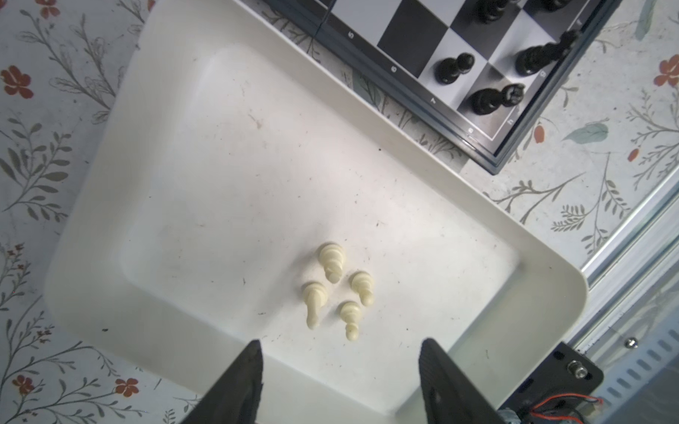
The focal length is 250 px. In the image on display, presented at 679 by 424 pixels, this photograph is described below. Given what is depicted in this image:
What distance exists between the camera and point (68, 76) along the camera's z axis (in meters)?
0.146

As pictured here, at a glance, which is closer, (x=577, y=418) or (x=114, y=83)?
(x=114, y=83)

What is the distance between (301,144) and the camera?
0.156m

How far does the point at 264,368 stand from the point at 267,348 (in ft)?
0.042

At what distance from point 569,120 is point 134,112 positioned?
0.254 metres

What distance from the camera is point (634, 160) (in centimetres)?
17.1

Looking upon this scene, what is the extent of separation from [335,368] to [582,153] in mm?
230

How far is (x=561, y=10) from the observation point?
12.9cm

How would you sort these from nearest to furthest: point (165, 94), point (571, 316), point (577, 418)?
1. point (165, 94)
2. point (571, 316)
3. point (577, 418)

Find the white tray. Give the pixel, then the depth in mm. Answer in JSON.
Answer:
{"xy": [177, 180], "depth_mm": 159}

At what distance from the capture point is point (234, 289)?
0.180m

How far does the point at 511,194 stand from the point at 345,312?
14.0 centimetres

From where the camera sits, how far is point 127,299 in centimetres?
16.8

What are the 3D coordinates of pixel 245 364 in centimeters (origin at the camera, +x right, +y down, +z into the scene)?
(-3.0, 4.5, 8.0)

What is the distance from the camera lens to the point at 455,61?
126 mm

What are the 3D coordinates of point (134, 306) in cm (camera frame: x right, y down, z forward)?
(-13.6, 5.9, 16.8)

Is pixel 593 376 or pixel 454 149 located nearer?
pixel 454 149

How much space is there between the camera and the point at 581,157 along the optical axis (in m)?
0.169
